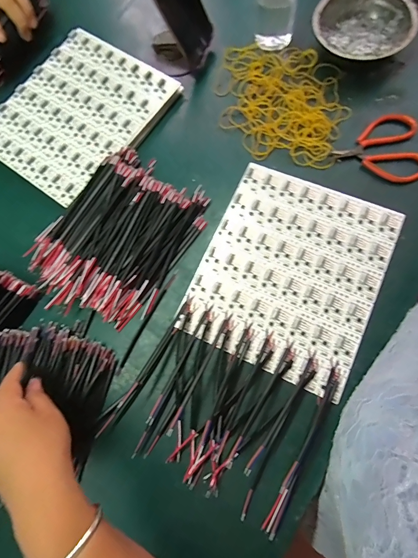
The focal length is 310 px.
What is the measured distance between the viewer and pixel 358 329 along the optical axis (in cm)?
34.2

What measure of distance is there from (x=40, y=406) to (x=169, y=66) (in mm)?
492

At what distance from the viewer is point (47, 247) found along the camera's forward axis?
1.256ft

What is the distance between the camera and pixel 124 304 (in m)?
0.373

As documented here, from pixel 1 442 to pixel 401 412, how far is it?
0.997ft

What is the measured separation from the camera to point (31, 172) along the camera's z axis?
415 millimetres

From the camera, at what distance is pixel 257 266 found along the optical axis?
14.69 inches

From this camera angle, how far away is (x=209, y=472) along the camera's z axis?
0.319m

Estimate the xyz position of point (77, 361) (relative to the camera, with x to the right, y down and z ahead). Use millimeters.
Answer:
(-152, 96, 355)

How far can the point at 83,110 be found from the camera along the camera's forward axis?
43.3 cm

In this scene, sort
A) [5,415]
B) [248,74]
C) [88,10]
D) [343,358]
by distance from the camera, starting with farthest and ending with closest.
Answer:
[88,10] > [248,74] > [343,358] > [5,415]

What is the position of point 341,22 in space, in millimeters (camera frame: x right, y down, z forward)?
(180, -347, 412)

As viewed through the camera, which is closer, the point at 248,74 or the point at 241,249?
the point at 241,249

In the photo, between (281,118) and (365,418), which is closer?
(365,418)

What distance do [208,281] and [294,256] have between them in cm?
10.9

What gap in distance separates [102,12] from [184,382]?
691 mm

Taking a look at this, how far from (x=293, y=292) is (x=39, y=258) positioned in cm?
31.3

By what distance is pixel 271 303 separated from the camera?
1.181 ft

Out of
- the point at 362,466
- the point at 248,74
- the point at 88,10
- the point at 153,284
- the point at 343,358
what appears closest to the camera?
the point at 362,466

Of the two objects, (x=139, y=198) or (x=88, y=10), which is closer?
(x=139, y=198)

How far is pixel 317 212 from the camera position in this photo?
1.250 ft

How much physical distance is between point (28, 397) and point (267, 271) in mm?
282

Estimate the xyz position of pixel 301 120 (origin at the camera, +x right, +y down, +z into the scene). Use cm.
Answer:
(12.2, -20.9, 40.2)
